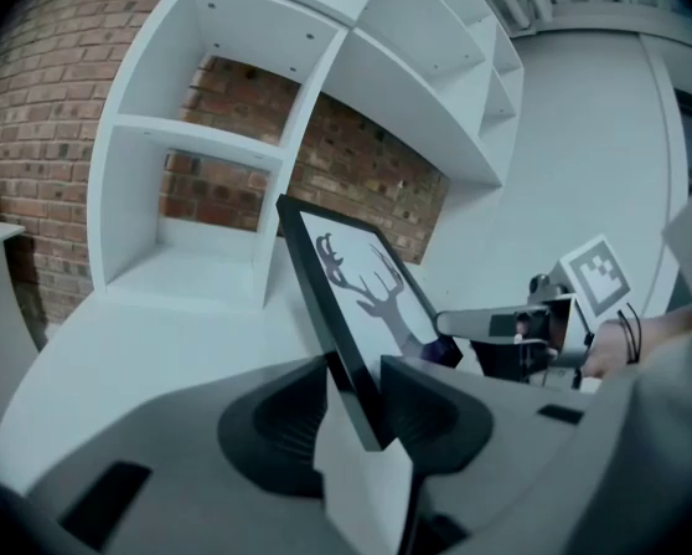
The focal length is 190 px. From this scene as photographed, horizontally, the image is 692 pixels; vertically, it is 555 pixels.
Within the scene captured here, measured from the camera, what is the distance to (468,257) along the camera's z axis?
2.145 ft

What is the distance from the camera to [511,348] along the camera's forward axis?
0.462 feet

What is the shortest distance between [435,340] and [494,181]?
0.72 meters

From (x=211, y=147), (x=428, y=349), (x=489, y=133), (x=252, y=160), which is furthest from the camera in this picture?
(x=489, y=133)

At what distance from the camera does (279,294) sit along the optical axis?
380mm

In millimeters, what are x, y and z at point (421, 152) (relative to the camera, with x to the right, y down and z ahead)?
(272, -457, 569)

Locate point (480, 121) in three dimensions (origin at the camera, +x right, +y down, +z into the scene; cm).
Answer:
(37.4, -43.4, 34.9)

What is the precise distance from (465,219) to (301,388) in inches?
32.32

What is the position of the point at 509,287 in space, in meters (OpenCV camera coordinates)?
(0.569, 0.043, 0.526)

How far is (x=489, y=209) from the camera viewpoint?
57.6cm

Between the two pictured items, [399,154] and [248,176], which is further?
[399,154]

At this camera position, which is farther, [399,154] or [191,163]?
[399,154]

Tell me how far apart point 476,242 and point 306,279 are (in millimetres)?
738

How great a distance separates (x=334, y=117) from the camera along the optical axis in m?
0.47

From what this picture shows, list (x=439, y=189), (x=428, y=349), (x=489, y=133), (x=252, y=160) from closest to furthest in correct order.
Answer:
(x=428, y=349) < (x=252, y=160) < (x=489, y=133) < (x=439, y=189)

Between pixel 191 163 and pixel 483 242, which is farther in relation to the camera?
pixel 483 242

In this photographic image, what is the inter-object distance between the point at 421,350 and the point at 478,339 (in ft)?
0.18

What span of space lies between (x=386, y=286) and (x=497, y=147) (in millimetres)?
831

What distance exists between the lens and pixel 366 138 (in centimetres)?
55.1

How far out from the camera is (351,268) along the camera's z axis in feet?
0.51

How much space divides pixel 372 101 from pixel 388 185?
34.2 cm

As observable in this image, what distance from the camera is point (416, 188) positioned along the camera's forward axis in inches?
29.25

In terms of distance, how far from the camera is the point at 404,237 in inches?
33.09
